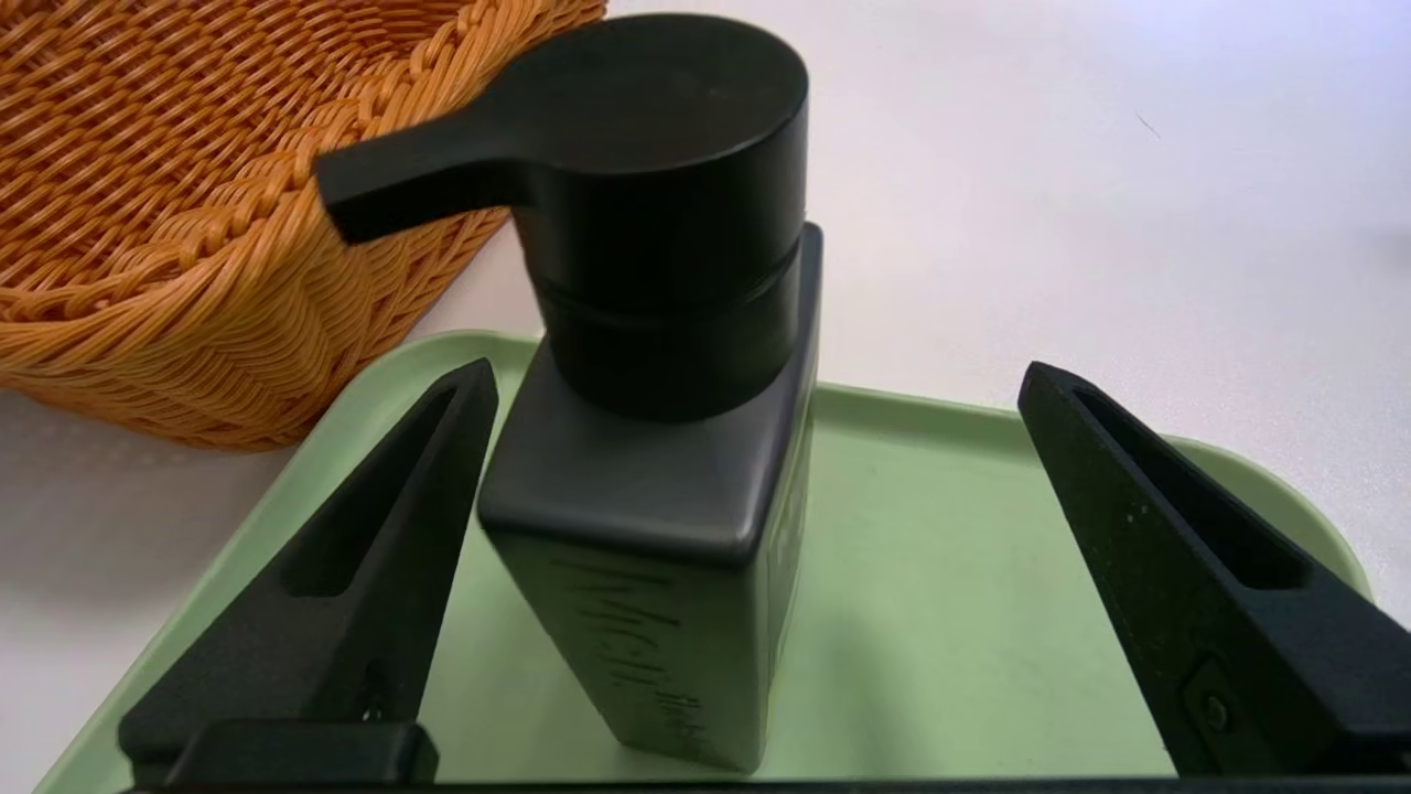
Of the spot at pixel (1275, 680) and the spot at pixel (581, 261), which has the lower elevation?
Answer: the spot at pixel (1275, 680)
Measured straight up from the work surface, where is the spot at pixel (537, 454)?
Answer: roughly 105 millimetres
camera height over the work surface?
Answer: roughly 171 millimetres
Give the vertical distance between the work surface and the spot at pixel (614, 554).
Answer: roughly 102 millimetres
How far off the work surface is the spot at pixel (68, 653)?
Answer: roughly 0 millimetres
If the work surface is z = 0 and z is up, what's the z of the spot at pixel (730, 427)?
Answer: roughly 105 millimetres
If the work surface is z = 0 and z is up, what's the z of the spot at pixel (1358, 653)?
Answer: roughly 99 millimetres
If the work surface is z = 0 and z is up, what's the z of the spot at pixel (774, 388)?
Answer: roughly 104 millimetres
